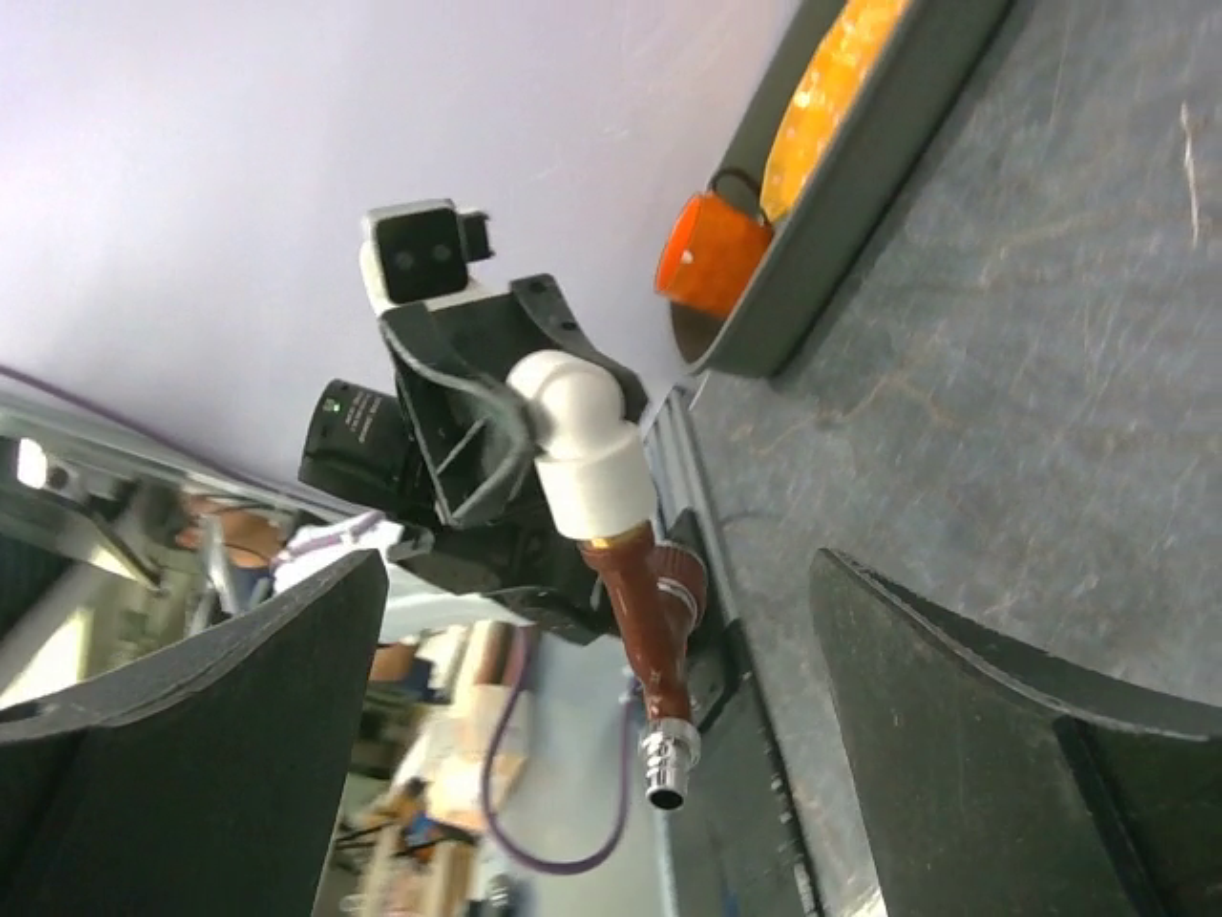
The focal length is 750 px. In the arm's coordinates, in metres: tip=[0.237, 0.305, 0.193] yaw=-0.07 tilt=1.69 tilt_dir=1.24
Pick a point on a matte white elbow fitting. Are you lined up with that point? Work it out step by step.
Matte white elbow fitting: pixel (592, 467)
Spot straight below the gripper: right of the picture
Offset right in the picture ≈ -0.033 m
Offset up in the picture ≈ 0.090 m
Picture right, in the arm's axes = (cos(yaw), sin(yaw)) = (cos(-0.07), sin(-0.07)) = (0.998, -0.070)
Picture up, in the arm's axes = (-sin(yaw), cos(yaw)) = (0.070, 0.998)
Move = offset right × picture right + offset up × picture up = -0.033 × (0.998, -0.070) + 0.090 × (0.070, 0.998) = (-0.027, 0.092) m
Target = tip + move = (0.237, 0.305) + (-0.027, 0.092) = (0.210, 0.397) m
Distance to move = √((-0.027)² + 0.092²) = 0.096 m
Lined up (within 0.02 m)? 0.096 ≥ 0.02, so no
